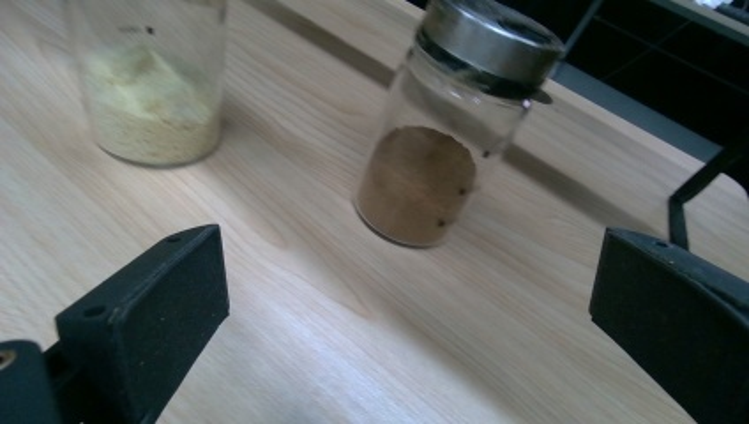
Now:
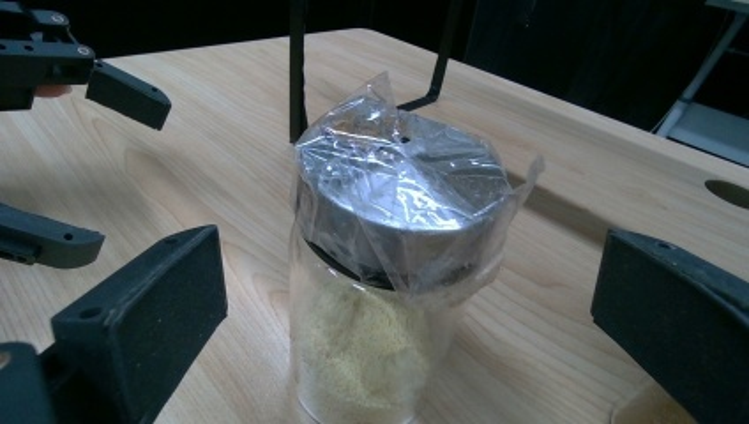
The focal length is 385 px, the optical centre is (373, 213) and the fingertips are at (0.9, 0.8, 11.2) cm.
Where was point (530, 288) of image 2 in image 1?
[332, 112]
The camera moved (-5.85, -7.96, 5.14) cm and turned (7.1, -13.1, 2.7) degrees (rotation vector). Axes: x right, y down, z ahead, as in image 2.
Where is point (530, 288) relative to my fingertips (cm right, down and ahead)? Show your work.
Match in image 1: (332, 112)
Lens distortion: small
Without the rotation = (332, 112) rotated by (-7.1, 13.1, -2.7) degrees = (417, 162)
Shift in y = 162 - 288 = -126 px
Pixels from centre = 162 - 213 = -51 px
Depth = (focal length × move down - pixels from centre × move ahead) / shift = (385 × (-7.96) - (-51) × 5.14) / (-126) = (-3064.6 - (-262.14)) / (-126) = -2802.46 / (-126) = 22.2 cm
Right of the camera ≈ 9.2 cm
Down from the camera ≈ 4.4 cm
Offset = (right, down, depth) - fingertips = (9.2, 4.4, 22.2) - (0.9, 0.8, 11.2) = (8.3, 3.6, 11.0) cm
Would closing now pinch that exact spot? no
